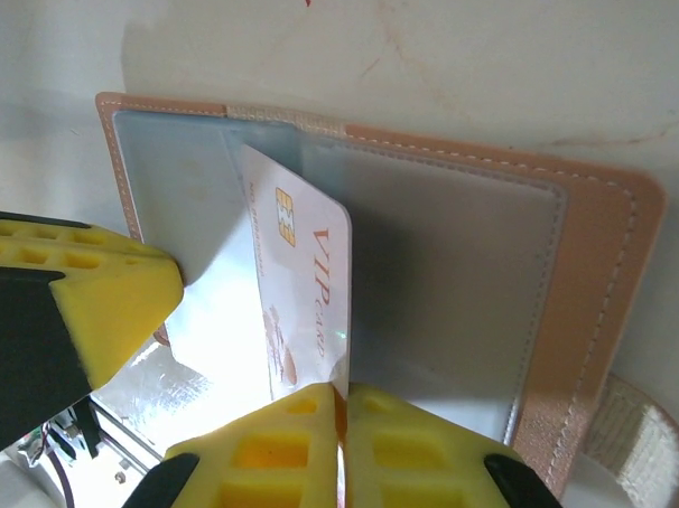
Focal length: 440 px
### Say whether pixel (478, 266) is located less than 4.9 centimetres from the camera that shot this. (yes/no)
no

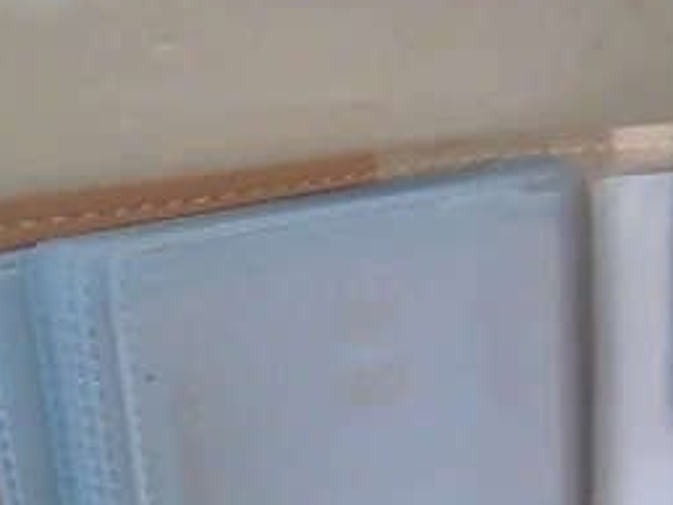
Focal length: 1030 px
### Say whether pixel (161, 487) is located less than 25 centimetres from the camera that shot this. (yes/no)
yes

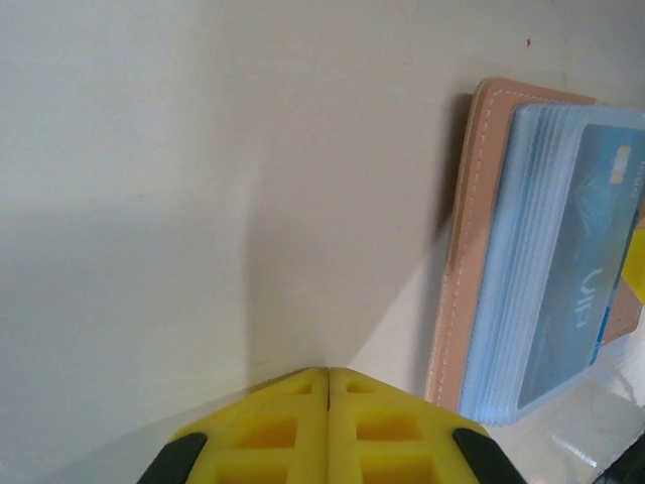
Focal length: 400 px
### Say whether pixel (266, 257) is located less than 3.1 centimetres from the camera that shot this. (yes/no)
no

